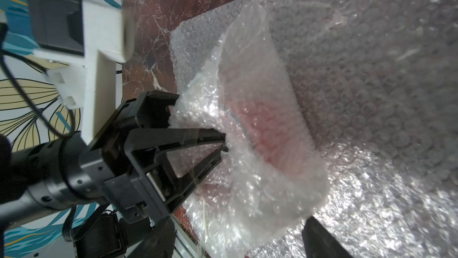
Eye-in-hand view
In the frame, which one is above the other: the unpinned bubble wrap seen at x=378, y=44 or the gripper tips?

the unpinned bubble wrap seen at x=378, y=44

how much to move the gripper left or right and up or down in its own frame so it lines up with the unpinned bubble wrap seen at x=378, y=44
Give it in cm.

10.5 cm right, 8.3 cm up

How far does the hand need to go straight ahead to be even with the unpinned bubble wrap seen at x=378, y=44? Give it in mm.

roughly 78 mm

